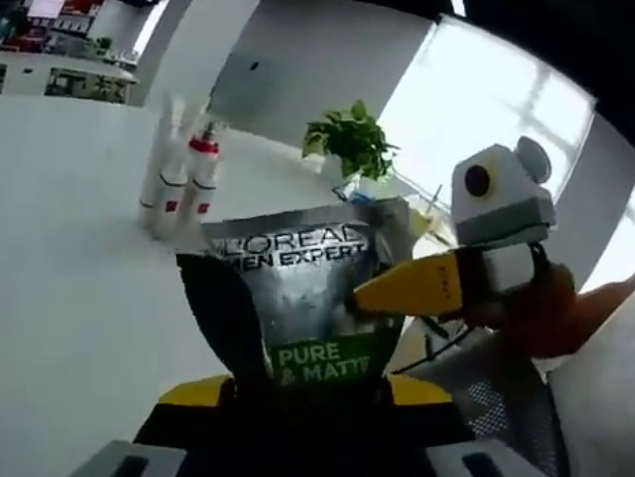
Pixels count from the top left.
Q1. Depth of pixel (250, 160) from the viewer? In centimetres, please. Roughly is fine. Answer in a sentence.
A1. Pixel (250, 160) sits 89 cm from the camera.

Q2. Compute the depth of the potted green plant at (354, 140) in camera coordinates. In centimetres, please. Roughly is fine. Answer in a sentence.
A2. Seen from the camera, the potted green plant at (354, 140) lies at a depth of 112 cm.

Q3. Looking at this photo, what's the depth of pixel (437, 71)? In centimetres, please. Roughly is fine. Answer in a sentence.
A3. The camera is separated from pixel (437, 71) by 216 cm.

